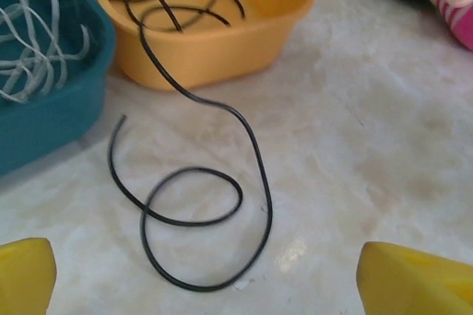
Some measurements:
The end effector points straight at the orange bin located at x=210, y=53 after shifting 0.3 centimeters to the right and 0.9 centimeters up.
Only counting the approach direction, the orange bin is forward of the fingertip plane by 17.1 centimeters.
